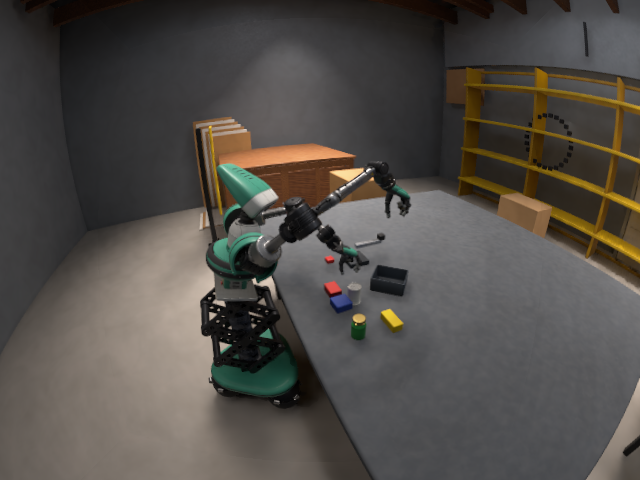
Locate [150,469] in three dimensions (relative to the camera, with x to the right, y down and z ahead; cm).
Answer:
(-96.2, 130.2, 102.1)

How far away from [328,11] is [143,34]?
3451mm

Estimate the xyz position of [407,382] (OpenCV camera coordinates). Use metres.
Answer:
(0.307, 0.499, 0.873)

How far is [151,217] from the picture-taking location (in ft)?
15.332

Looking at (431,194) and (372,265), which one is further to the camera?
(431,194)

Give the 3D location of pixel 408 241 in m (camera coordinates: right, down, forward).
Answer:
(0.598, 0.010, 1.850)

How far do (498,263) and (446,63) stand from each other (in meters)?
5.963

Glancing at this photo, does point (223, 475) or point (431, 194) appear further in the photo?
point (431, 194)

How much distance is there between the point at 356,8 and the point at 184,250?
5.510 m

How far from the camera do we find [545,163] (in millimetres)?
3881

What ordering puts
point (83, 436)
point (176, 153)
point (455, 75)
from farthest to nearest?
point (455, 75) > point (176, 153) > point (83, 436)

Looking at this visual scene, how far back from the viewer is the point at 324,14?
4232mm

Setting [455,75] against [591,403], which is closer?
[591,403]

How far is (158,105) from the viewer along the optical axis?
3961 mm

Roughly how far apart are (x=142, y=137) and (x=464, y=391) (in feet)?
17.756

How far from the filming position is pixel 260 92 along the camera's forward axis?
4541 millimetres

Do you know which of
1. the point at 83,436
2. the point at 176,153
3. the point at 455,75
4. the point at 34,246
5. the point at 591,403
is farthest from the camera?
the point at 455,75

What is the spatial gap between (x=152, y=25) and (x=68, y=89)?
1891 mm

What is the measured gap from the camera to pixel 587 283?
1229mm

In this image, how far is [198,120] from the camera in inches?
171.37

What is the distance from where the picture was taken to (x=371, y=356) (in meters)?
0.998

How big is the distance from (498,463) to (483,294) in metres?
0.899

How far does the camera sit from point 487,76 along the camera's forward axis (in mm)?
4509
